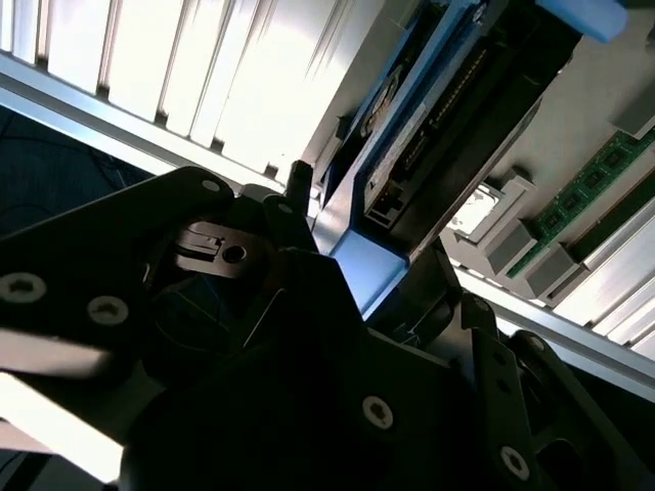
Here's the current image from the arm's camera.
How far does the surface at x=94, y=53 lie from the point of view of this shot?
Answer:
Somewhere near 24.6 centimetres.
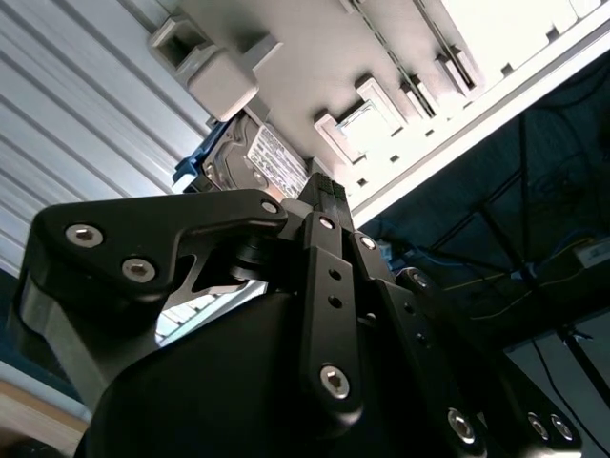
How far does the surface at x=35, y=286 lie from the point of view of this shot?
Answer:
Somewhere near 7.2 centimetres.
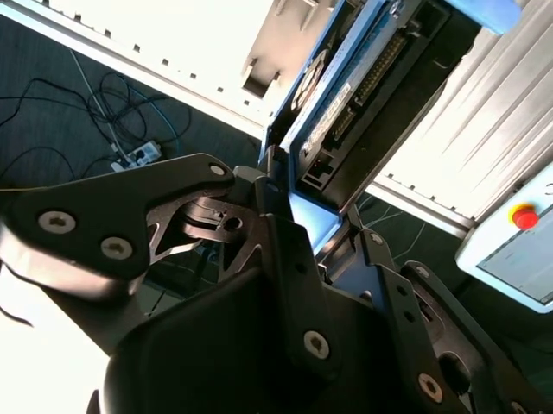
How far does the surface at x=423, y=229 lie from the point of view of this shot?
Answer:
Somewhere near 154.8 centimetres.
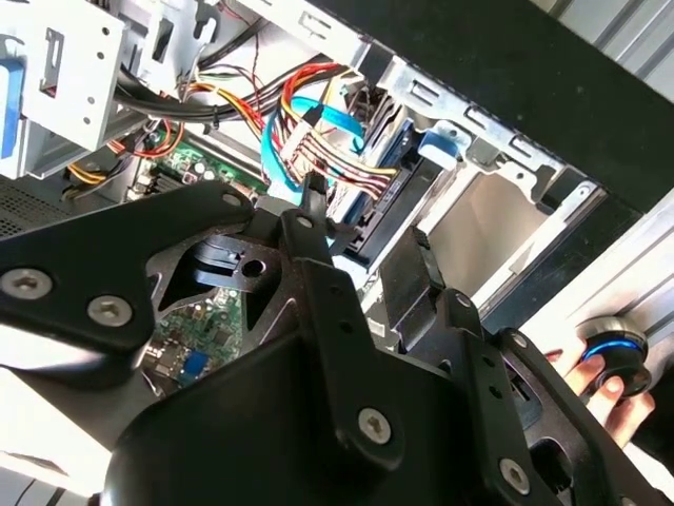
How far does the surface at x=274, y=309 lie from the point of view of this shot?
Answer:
Somewhere near 10.0 centimetres.
